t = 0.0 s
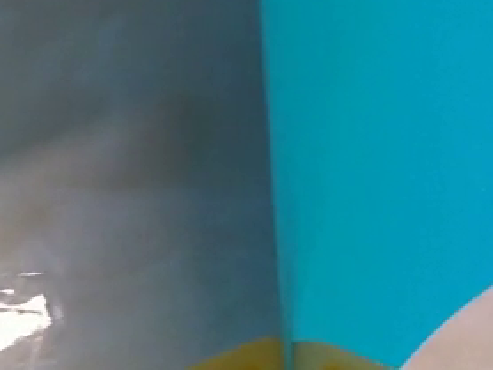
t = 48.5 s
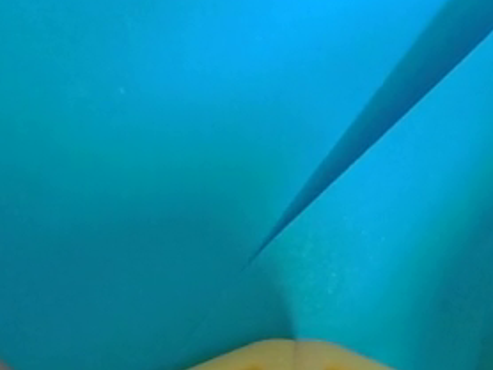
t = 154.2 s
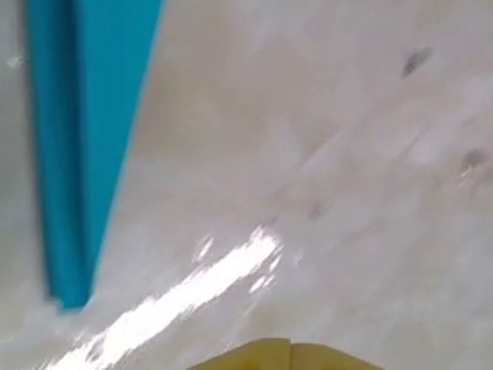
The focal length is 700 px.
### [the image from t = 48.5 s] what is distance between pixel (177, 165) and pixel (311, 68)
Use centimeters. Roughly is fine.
About 2 cm

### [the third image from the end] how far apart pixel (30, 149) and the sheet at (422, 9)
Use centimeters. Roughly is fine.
About 10 cm

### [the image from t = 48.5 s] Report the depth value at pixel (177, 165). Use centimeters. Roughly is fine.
About 8 cm

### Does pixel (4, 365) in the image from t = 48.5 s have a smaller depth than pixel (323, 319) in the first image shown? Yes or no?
Yes

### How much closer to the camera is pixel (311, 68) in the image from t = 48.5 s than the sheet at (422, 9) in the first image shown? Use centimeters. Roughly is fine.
8 cm

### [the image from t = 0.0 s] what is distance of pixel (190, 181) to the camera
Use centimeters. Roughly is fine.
About 15 cm

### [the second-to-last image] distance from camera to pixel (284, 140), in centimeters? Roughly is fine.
About 9 cm

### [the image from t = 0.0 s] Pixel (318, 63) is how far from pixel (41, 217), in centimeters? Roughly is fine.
About 7 cm

